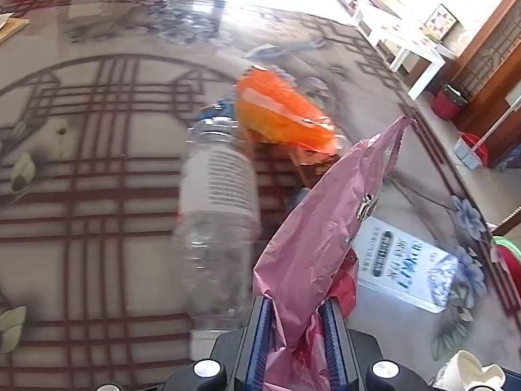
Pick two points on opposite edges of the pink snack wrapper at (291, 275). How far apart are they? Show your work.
Real size ≈ 4.3 cm
Edge pixels: (255, 266), (354, 292)
Apparent size = √((354 − 255)² + (292 − 266)²) = 102 px
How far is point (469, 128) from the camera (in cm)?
218.8
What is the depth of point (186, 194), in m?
0.197
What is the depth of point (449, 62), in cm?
223.8
